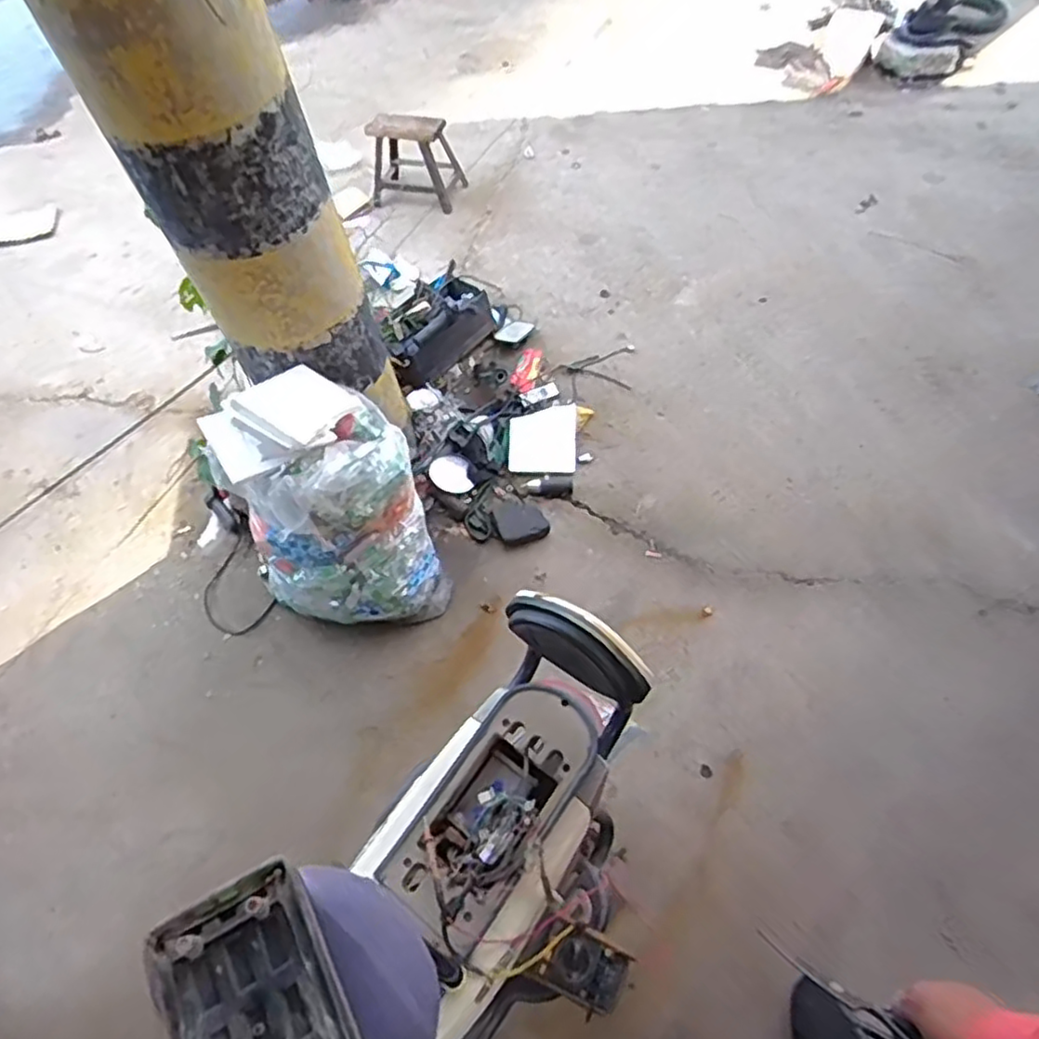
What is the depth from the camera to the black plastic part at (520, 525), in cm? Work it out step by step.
Opposite edges: (491, 522), (549, 523)
Real size across the line of sight ≈ 14.9 cm
Size in the image = √((549 - 491)² + (523 - 522)²) = 58 px
Focal length ≈ 670 px
Depth = focal length · real size / size in the image = 670 · 14.9 / 58 = 172.1 cm
